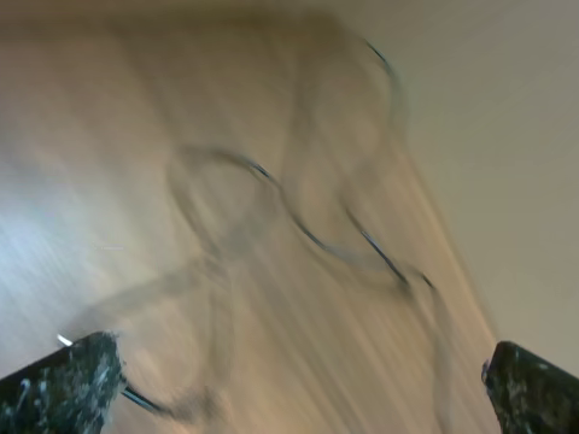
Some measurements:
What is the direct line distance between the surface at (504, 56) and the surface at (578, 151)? approx. 11.6 centimetres
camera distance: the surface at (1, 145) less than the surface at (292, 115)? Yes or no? yes
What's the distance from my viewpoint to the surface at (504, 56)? approx. 37.1 centimetres
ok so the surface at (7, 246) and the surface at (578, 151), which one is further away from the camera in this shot the surface at (578, 151)
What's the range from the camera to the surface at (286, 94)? approx. 40.6 centimetres
